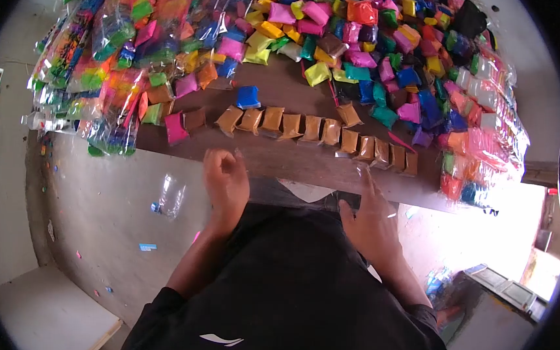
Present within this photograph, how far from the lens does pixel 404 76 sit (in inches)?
14.75

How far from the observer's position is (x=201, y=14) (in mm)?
358

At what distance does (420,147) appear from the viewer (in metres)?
0.430

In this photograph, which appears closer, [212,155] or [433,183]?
[212,155]

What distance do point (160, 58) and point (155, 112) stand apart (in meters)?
0.142

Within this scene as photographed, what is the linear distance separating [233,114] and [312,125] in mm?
171

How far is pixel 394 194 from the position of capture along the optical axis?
45.5 centimetres

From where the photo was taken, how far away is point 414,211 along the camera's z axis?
1.146 m

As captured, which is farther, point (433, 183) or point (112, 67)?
point (433, 183)

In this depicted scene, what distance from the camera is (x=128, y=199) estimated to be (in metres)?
1.067

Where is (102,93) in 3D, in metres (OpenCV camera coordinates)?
(-0.429, -0.203, 0.310)

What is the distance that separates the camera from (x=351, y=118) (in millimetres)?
405

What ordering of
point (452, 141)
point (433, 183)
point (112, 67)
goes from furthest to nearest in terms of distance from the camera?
point (433, 183)
point (452, 141)
point (112, 67)

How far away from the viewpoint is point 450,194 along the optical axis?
15.52 inches

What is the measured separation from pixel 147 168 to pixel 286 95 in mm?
1074

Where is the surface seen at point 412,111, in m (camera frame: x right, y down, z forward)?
(0.330, -0.156, 0.401)

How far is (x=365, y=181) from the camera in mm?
337

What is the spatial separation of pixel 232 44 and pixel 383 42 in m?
0.370

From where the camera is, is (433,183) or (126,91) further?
(433,183)

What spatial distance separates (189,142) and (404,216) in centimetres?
130.5

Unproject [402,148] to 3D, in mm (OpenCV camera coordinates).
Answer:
(300, -65, 421)

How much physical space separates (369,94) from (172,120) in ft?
1.535

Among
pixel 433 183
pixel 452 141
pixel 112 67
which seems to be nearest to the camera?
pixel 112 67
